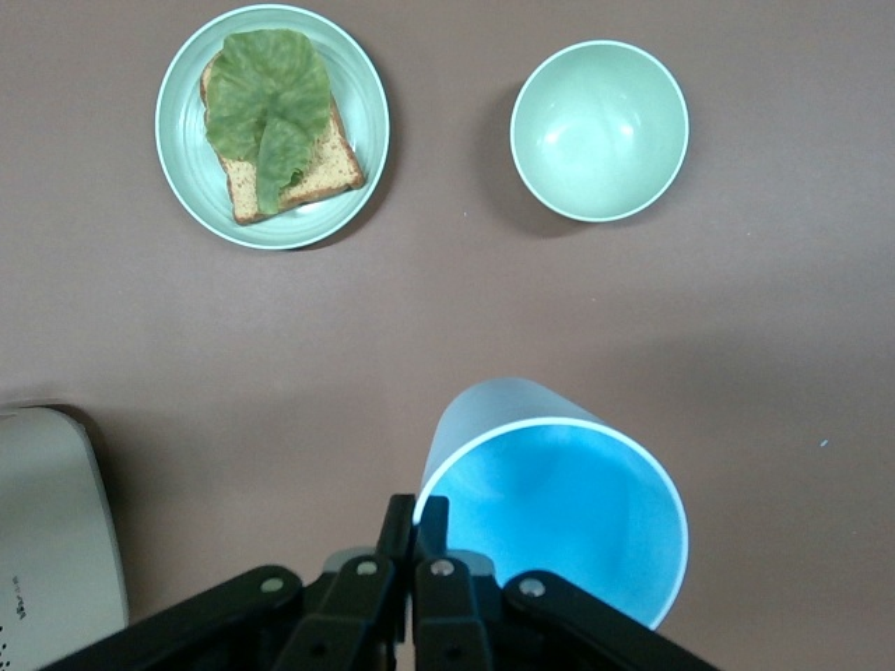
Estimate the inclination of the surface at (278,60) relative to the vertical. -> 87°
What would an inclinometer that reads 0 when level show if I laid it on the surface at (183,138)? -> 20°
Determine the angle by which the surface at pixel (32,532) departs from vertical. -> 0°
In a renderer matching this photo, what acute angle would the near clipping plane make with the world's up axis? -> 84°
